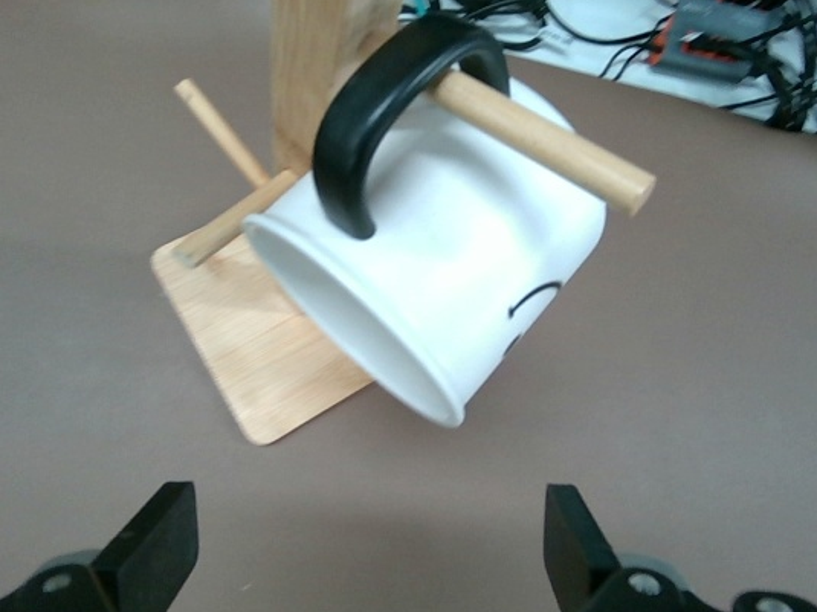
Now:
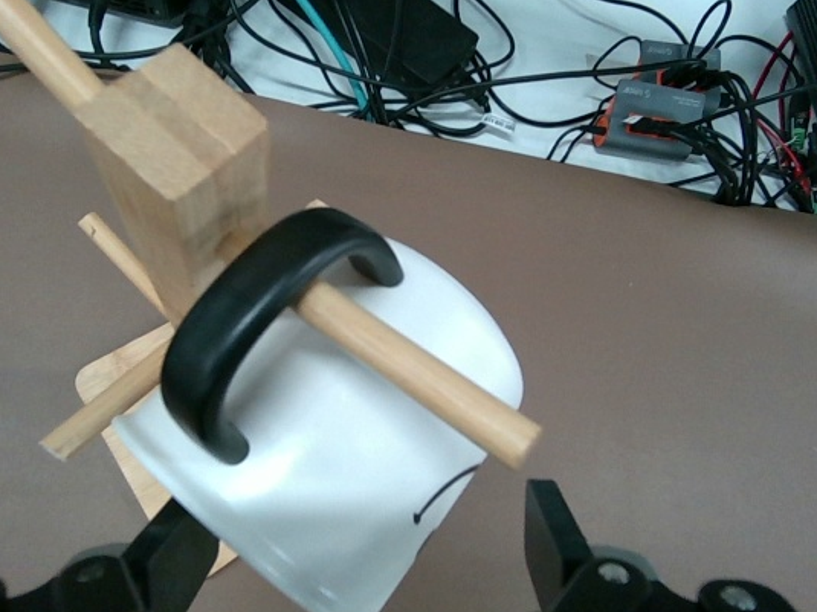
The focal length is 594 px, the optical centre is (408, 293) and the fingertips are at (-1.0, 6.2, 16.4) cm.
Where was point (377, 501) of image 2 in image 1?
[483, 286]
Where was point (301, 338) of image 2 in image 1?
[422, 141]
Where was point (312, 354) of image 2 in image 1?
[431, 155]
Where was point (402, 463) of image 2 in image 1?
[505, 256]
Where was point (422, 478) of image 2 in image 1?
[519, 274]
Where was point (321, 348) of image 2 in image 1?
[440, 150]
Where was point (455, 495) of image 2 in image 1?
[541, 307]
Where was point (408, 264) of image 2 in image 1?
[516, 84]
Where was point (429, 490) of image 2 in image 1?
[524, 287]
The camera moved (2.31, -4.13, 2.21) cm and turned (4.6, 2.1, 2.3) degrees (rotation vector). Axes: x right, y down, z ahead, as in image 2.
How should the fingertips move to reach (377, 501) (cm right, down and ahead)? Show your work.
Match in image 1: (483, 286)
Lens distortion: small
Without the rotation = (483, 286) rotated by (-4.6, -2.1, -2.3) degrees = (462, 331)
Disparity in y = 331 - 501 = -170 px
Pixels from centre = 331 - 293 = 38 px
Depth = (focal length * move down - pixels from centre * move ahead) / disparity = (594 * (-4.13) - 38 * 2.21) / (-170) = (-2453.22 - 83.98) / (-170) = -2537.2 / (-170) = 14.9 cm
Right of the camera = (x - centre x) * depth / focal length = (377 - 408) * 14.9 / 594 = -0.8 cm
Down from the camera = (y - centre y) * depth / focal length = (501 - 293) * 14.9 / 594 = 5.2 cm
From the fingertips = (right, down, depth) - fingertips = (-0.8, 5.2, 14.9) - (-1.0, 6.2, 16.4) = (0.2, -1.0, -1.5) cm
Between the fingers? maybe
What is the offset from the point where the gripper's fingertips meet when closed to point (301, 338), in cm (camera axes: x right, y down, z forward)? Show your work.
Match in image 1: (422, 141)
Lens distortion: small
Without the rotation = (422, 141) rotated by (-4.6, -2.1, -2.3) degrees = (395, 191)
Disparity in y = 191 - 338 = -147 px
Pixels from centre = 191 - 293 = -102 px
Depth = (focal length * move down - pixels from centre * move ahead) / disparity = (594 * (-4.13) - (-102) * 2.21) / (-147) = (-2453.22 - (-225.42)) / (-147) = -2227.8 / (-147) = 15.2 cm
Right of the camera = (x - centre x) * depth / focal length = (301 - 408) * 15.2 / 594 = -2.7 cm
Down from the camera = (y - centre y) * depth / focal length = (338 - 293) * 15.2 / 594 = 1.2 cm
From the fingertips = (right, down, depth) - fingertips = (-2.7, 1.2, 15.2) - (-1.0, 6.2, 16.4) = (-1.7, -5.0, -1.2) cm
Between the fingers? no
